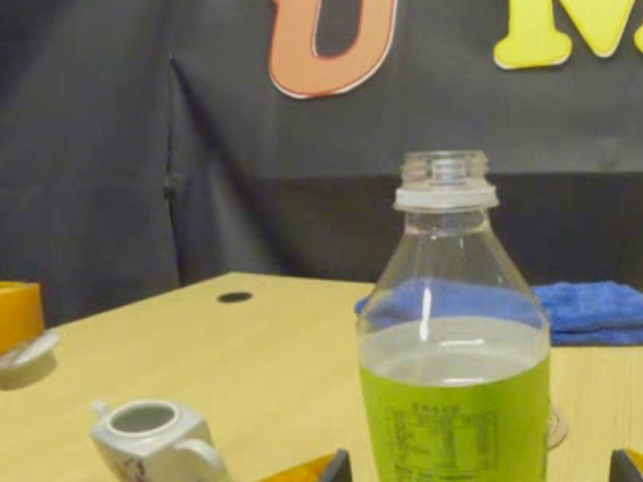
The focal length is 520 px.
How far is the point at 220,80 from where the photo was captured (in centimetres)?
107.5

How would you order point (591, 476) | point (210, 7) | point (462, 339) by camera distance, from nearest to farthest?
point (462, 339)
point (591, 476)
point (210, 7)

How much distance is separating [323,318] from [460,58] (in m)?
0.482

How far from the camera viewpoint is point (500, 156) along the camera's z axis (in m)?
0.683

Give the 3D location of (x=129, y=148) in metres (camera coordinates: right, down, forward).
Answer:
(-0.465, -0.234, 1.124)

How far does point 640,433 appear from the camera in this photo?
0.918 feet

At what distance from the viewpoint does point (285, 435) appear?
0.365m

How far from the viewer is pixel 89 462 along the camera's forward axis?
1.129ft

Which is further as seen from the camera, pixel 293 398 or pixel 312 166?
pixel 312 166

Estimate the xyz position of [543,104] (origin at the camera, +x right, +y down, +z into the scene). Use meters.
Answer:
(0.299, -0.221, 0.634)

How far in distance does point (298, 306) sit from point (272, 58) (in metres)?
0.571

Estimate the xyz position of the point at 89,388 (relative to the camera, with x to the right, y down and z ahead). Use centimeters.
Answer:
(-27.0, 17.6, 50.2)

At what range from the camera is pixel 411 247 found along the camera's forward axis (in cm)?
15.9

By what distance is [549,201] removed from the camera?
0.640 metres

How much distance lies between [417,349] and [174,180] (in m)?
1.123

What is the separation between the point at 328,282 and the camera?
34.82 inches

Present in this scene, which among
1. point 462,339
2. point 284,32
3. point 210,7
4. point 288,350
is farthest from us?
point 210,7

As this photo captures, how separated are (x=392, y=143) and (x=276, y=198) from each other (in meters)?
0.277

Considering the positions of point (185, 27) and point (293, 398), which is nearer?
point (293, 398)

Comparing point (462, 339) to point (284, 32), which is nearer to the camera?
point (462, 339)

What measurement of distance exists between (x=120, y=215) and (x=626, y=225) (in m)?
1.016

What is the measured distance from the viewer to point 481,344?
0.445 ft

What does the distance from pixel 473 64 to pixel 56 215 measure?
35.13 inches
